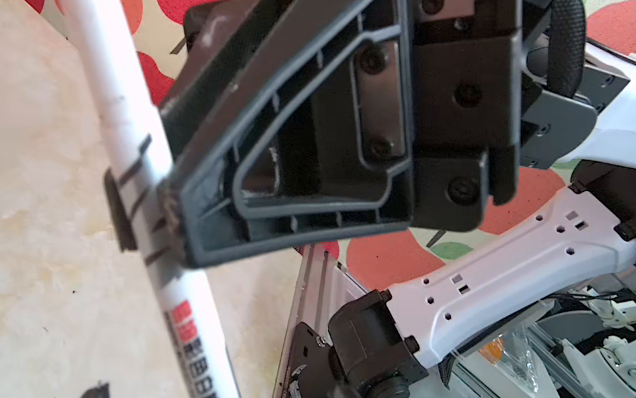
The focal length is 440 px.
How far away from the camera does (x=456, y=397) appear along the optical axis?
0.805m

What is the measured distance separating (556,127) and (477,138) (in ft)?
0.429

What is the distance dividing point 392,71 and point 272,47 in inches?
1.40

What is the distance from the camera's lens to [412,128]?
12.7cm

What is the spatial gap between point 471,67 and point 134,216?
0.097 meters

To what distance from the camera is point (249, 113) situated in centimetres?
8.0

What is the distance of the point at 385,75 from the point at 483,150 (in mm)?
35

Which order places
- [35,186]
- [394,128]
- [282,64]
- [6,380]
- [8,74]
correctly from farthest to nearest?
[8,74] > [35,186] > [6,380] > [394,128] > [282,64]

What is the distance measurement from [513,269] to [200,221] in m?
0.415

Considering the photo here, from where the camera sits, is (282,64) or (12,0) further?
(12,0)

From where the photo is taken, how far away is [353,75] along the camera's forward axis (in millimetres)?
113

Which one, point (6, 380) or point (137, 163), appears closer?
point (137, 163)

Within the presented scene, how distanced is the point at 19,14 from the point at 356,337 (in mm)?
625

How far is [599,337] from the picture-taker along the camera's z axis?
4.477ft

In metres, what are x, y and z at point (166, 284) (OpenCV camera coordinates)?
(-0.027, 0.014, 0.075)

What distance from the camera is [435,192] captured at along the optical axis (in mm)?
131

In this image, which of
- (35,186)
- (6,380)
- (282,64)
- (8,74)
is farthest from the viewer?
(8,74)

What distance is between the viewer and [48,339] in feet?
1.101

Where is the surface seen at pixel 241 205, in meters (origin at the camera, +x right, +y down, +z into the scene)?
(-0.014, 0.001, 0.081)

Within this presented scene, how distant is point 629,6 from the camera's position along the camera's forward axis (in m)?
0.633

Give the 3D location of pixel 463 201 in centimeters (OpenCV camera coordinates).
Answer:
(3.7, 0.0, 13.1)

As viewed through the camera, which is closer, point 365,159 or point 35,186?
point 365,159

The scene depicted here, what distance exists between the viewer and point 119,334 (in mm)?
391
